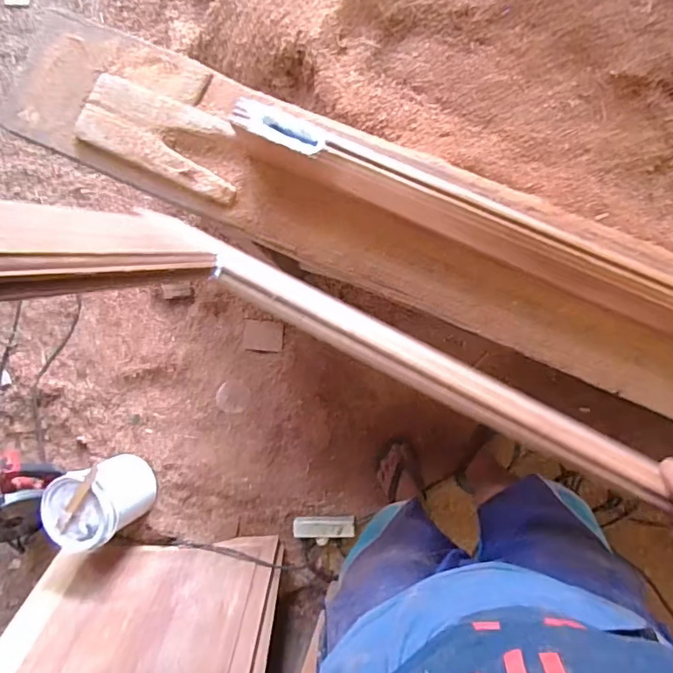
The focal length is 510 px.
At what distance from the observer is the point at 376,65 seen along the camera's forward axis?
81.1 centimetres

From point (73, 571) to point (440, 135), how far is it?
4.338 feet

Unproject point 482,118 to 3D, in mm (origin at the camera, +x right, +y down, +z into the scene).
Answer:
(212, -316, 745)

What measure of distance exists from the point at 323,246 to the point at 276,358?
66.2 centimetres

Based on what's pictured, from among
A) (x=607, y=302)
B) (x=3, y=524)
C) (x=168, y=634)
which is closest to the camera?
(x=607, y=302)

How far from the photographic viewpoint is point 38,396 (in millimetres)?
1451

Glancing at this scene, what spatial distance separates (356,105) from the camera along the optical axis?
0.782 metres

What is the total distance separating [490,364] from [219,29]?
40.01 inches

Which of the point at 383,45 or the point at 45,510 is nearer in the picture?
the point at 383,45

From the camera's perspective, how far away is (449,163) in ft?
2.338

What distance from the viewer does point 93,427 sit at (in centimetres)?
142.3

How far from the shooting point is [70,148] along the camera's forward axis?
0.758 metres

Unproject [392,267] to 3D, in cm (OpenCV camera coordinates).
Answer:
(7.6, -9.4, 69.4)

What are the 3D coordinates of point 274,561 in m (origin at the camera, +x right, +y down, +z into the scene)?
(-0.156, 0.562, 1.283)

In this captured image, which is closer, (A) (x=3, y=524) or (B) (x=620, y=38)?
(B) (x=620, y=38)

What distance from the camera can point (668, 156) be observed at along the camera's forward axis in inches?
27.65

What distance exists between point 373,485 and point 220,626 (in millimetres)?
481

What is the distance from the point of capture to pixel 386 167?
0.613m

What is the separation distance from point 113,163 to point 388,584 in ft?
2.252

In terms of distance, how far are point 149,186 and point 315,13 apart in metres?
0.412

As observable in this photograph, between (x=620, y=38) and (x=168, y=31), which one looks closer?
(x=620, y=38)

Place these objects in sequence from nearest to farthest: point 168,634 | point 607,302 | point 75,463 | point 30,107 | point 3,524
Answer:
1. point 607,302
2. point 30,107
3. point 168,634
4. point 3,524
5. point 75,463

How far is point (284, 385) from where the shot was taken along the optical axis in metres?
1.334
